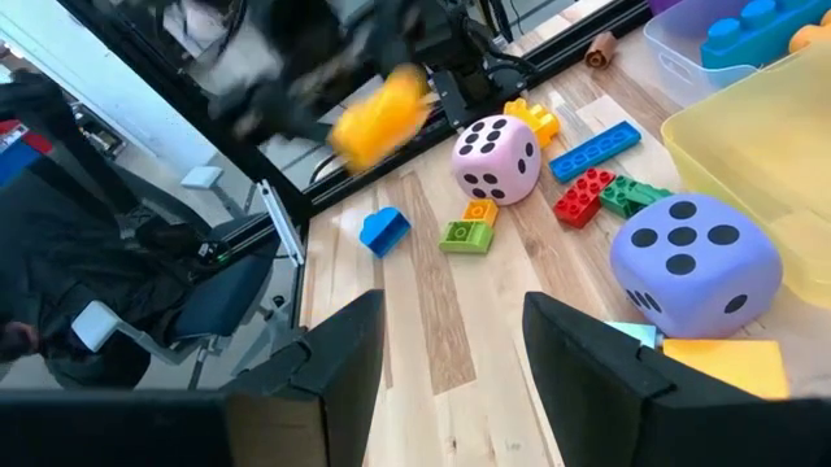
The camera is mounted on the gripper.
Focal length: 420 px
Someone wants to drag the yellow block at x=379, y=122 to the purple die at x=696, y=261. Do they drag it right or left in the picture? right
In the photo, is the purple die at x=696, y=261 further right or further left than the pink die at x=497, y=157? right
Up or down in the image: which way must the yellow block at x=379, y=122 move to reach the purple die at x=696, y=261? down
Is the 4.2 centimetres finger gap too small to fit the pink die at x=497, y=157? Yes
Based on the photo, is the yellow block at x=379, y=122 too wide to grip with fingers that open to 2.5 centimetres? Yes
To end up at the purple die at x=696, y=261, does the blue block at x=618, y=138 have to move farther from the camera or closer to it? closer
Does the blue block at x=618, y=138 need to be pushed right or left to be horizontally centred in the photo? left
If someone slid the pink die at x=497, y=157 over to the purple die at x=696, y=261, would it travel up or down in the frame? down
